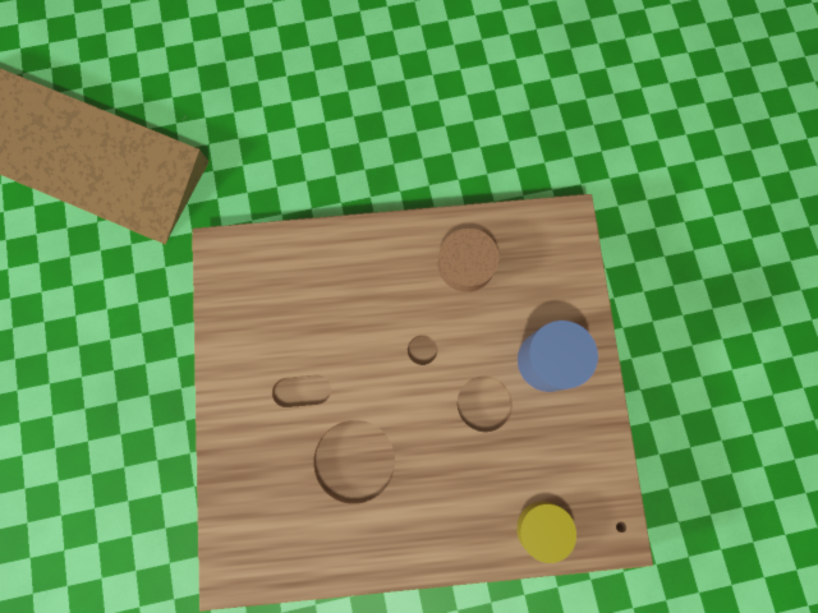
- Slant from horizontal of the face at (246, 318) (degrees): 0
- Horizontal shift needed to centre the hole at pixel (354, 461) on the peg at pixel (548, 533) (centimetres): 8.6
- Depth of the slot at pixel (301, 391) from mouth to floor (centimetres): 0.5
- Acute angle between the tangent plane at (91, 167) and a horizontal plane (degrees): 16
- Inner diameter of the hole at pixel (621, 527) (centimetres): 0.5
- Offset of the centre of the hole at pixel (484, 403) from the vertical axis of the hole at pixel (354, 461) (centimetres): 6.2
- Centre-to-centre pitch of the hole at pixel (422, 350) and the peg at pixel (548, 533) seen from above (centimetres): 9.2
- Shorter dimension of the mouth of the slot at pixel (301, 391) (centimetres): 1.3
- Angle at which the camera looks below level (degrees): 79
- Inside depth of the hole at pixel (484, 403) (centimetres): 0.5
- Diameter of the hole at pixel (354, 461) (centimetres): 3.5
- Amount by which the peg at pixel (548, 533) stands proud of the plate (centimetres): 0.9
